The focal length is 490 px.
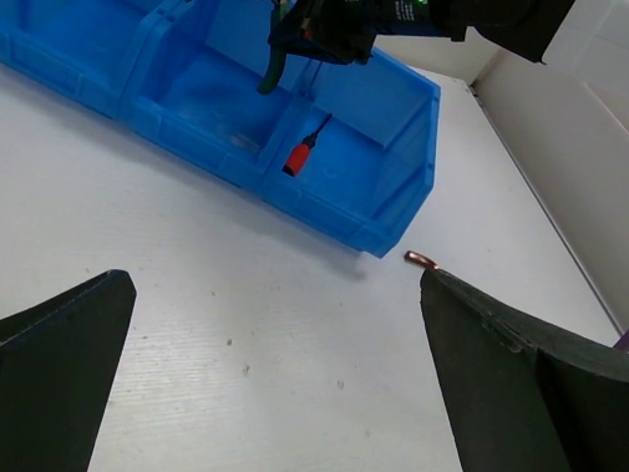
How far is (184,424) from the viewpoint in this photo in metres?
0.361

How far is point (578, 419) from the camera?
0.234 feet

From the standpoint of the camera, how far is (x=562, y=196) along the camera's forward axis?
2.701 feet

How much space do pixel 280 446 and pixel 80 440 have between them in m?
0.297

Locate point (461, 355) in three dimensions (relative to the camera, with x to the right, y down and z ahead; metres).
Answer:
(0.035, 0.028, 0.118)

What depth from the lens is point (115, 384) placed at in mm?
353

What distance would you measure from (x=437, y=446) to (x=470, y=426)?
0.379 metres

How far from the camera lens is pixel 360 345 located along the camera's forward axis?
0.476 meters

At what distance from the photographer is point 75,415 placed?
4.39 inches

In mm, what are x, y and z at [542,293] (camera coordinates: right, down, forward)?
(303, 76, 661)

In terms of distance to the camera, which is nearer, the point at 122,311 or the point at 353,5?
the point at 122,311

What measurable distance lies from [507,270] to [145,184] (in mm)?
470

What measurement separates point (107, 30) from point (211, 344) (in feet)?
1.303

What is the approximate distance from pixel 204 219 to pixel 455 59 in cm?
63.1

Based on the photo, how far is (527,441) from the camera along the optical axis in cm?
8.7

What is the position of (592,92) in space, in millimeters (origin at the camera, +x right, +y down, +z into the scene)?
(440, -227, 782)

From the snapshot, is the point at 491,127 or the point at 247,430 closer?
the point at 247,430

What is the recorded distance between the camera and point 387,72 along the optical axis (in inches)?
23.83

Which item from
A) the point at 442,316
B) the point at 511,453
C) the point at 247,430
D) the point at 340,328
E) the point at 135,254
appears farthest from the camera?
the point at 340,328

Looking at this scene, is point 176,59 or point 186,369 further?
point 176,59

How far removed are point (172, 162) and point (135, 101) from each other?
74mm

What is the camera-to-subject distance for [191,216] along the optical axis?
1.539 ft

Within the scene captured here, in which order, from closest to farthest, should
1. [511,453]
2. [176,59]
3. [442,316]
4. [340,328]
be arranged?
[511,453], [442,316], [340,328], [176,59]
